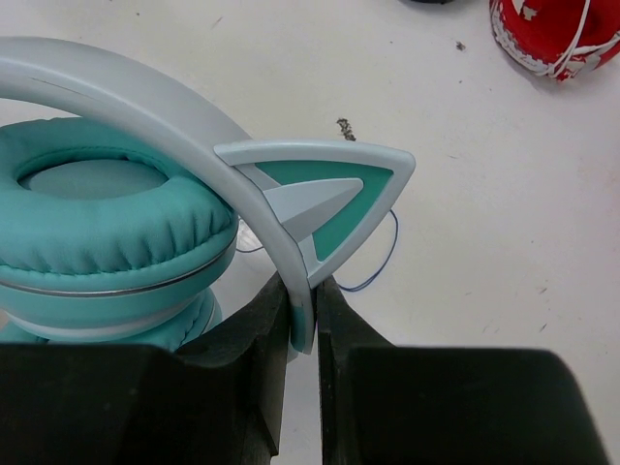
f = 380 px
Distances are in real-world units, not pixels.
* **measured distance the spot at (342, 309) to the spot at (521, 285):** 0.35 meters
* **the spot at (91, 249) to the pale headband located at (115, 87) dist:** 0.04 meters
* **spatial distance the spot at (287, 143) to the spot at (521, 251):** 0.37 meters
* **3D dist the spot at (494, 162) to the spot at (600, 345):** 0.22 meters
